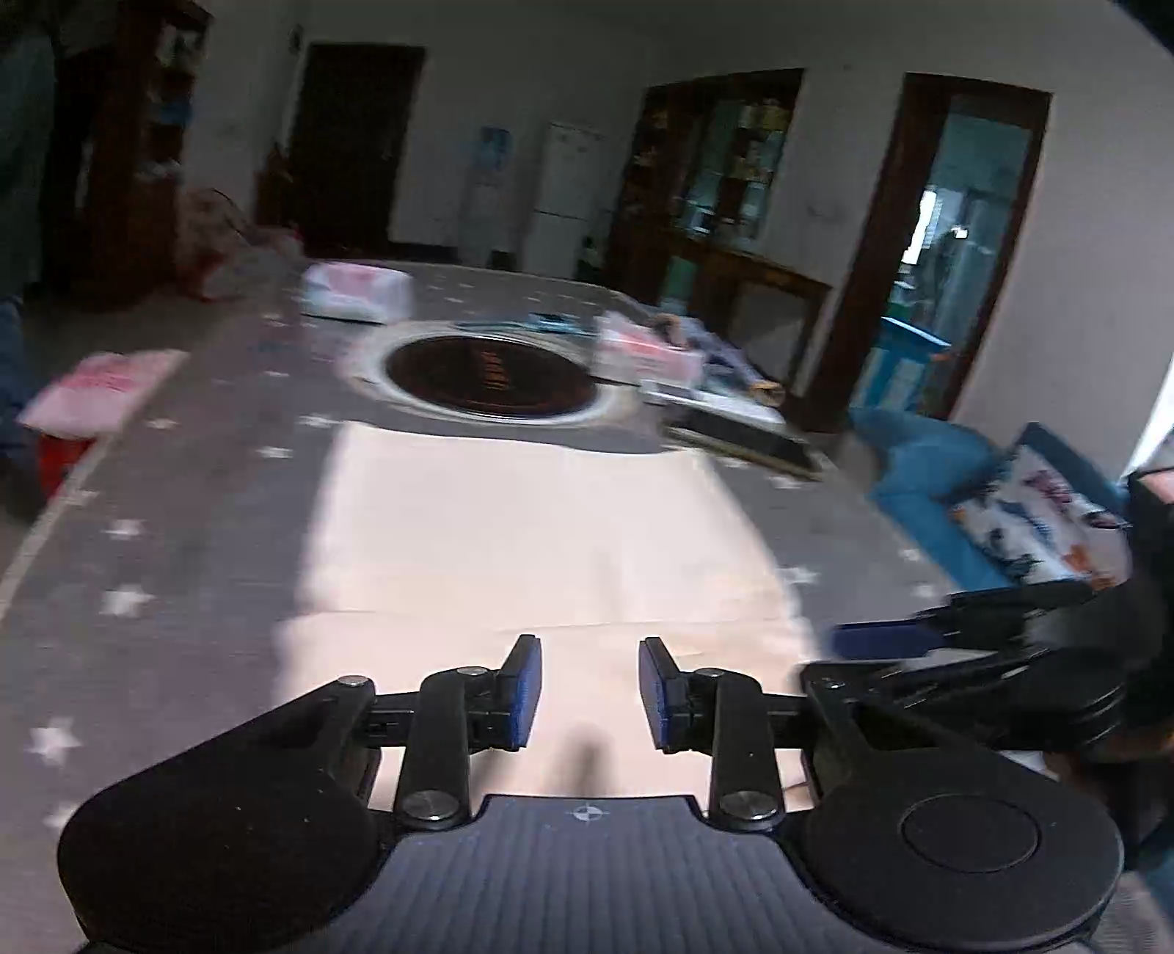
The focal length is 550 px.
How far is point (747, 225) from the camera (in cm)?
280.7
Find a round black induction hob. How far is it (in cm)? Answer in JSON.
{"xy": [458, 372], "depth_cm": 53.1}
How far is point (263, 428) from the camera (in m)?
0.357
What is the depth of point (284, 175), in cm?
314.6
